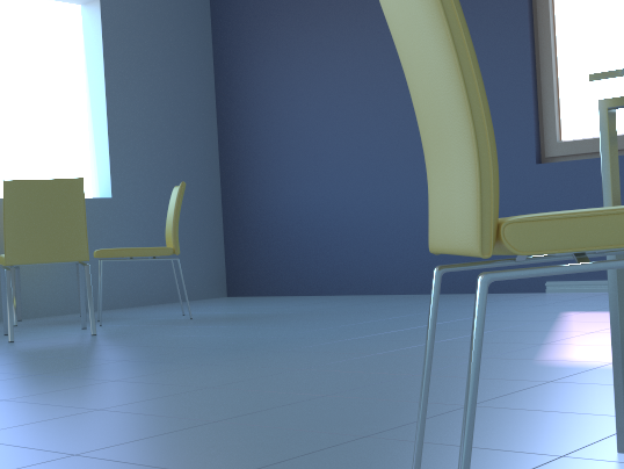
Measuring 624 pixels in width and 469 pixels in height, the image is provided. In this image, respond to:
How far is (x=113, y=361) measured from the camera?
11.2ft

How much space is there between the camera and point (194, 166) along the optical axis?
23.4 ft

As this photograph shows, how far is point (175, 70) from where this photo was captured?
703cm

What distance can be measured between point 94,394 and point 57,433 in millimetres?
558

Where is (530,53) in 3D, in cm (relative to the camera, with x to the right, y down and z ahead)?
(121, -100, 571)

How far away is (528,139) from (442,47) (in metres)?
4.72

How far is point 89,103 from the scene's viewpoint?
21.9 ft

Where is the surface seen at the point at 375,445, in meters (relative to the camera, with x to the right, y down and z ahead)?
(0.11, 0.36, 1.78)

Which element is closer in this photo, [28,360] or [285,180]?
[28,360]

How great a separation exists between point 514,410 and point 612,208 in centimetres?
101

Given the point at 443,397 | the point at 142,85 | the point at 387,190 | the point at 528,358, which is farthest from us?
the point at 142,85

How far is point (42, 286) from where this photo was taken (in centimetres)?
613

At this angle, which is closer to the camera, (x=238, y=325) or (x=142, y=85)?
(x=238, y=325)

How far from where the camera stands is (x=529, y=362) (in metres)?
2.76

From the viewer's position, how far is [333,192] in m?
6.64

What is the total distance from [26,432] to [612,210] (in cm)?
143

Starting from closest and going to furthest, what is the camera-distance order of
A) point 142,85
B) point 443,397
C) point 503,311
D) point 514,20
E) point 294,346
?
point 443,397
point 294,346
point 503,311
point 514,20
point 142,85

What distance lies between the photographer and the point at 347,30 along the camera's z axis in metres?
6.52

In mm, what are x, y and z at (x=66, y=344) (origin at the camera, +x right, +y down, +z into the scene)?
(-998, 446, 4175)

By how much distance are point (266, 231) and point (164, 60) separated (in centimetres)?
134

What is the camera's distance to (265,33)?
6.98 metres

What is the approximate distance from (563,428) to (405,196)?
448 centimetres

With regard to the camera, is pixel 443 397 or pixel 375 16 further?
pixel 375 16
